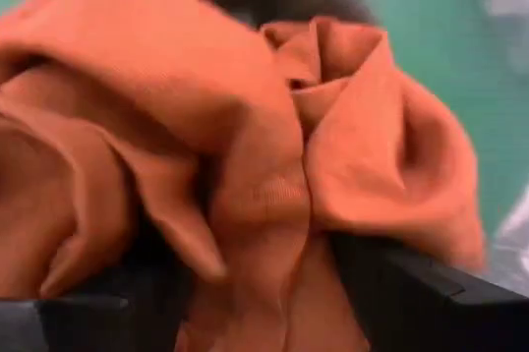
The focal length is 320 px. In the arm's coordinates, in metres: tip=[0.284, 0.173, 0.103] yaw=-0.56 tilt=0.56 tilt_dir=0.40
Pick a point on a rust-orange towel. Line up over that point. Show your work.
Rust-orange towel: at (259, 245)
Spot straight below the gripper: (262, 235)
Error right in the image ≈ -0.011 m
Error up in the image ≈ -0.001 m
Image right, in the arm's axes = (cos(yaw), sin(yaw)) = (cos(-0.56), sin(-0.56)) = (0.847, -0.531)
Image up, in the arm's axes = (-sin(yaw), cos(yaw)) = (0.531, 0.847)
Move = error right × image right + error up × image up = -0.011 × (0.847, -0.531) + (-0.001) × (0.531, 0.847) = (-0.010, 0.005) m
New position = tip + move = (0.284, 0.173) + (-0.010, 0.005) = (0.274, 0.178) m
Length of the move = √((-0.010)² + 0.005²) = 0.011 m
Lined up before the move (within 0.02 m)? 0.011 < 0.02, so yes
